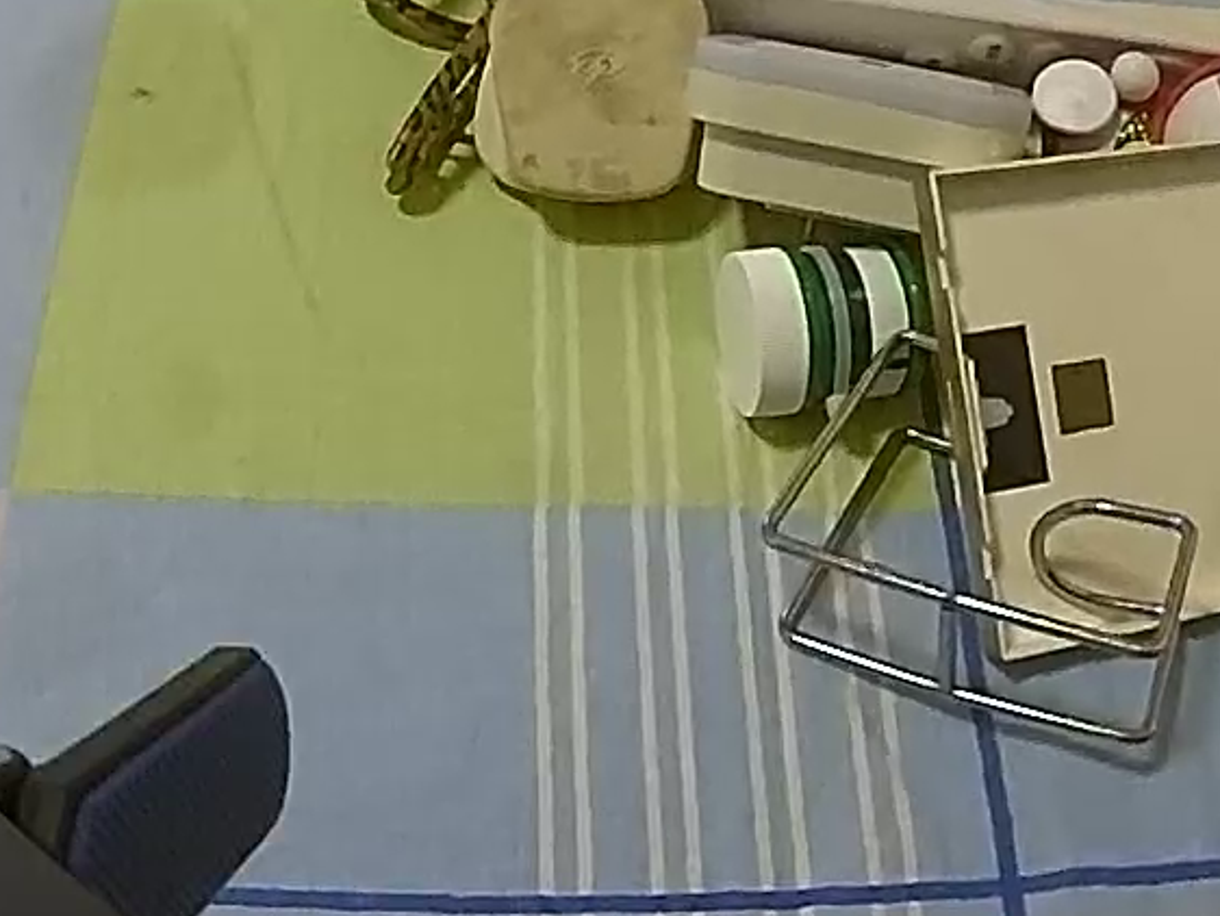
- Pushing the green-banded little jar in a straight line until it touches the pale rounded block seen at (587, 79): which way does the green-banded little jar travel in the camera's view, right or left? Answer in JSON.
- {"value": "left"}
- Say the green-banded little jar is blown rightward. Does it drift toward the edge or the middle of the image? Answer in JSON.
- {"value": "the edge"}
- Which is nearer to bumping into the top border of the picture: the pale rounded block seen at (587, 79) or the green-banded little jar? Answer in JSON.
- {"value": "the pale rounded block"}
